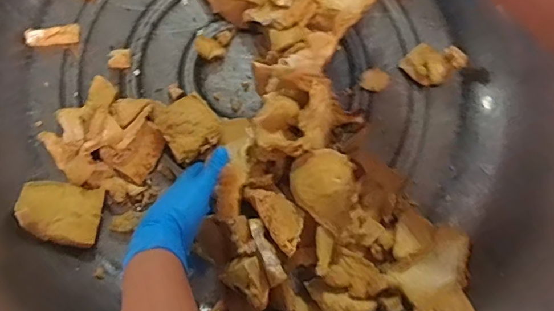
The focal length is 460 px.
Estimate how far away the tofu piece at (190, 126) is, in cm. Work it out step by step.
Opposite edges: (171, 102), (203, 158)
Physical span ≈ 7.5 cm
Span in the image = √((203 − 171)² + (158 − 102)²) = 64 px
Distance = focal length × physical span ÷ span in the image = 460 × 7.5 ÷ 64 = 53.9 cm
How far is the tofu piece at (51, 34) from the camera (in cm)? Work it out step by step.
Opposite edges: (24, 41), (80, 34)
Physical span ≈ 6.9 cm
Span in the image = √((80 − 24)² + (41 − 34)²) = 56 px
Distance = focal length × physical span ÷ span in the image = 460 × 6.9 ÷ 56 = 56.7 cm
